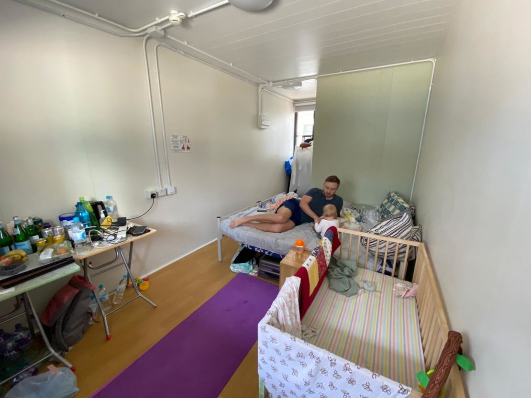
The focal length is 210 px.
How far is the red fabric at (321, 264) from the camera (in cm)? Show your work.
Edges: (319, 246), (324, 277)
Real span ≈ 22.0 cm
Apparent span = √((324 − 319)² + (277 − 246)²) = 31 px
Depth = focal length × real span / apparent span = 210 × 22.0 / 31 = 149.0 cm
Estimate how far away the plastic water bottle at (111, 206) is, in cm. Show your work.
Edges: (107, 195), (115, 220)
Real span ≈ 25.7 cm
Apparent span = √((115 − 107)² + (220 − 195)²) = 26 px
Depth = focal length × real span / apparent span = 210 × 25.7 / 26 = 207.6 cm
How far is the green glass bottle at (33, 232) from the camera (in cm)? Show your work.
Edges: (26, 219), (36, 251)
Real span ≈ 23.8 cm
Apparent span = √((36 − 26)² + (251 − 219)²) = 34 px
Depth = focal length × real span / apparent span = 210 × 23.8 / 34 = 147.0 cm
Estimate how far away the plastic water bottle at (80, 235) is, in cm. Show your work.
Edges: (73, 217), (84, 252)
Real span ≈ 27.2 cm
Apparent span = √((84 − 73)² + (252 − 217)²) = 37 px
Depth = focal length × real span / apparent span = 210 × 27.2 / 37 = 154.4 cm
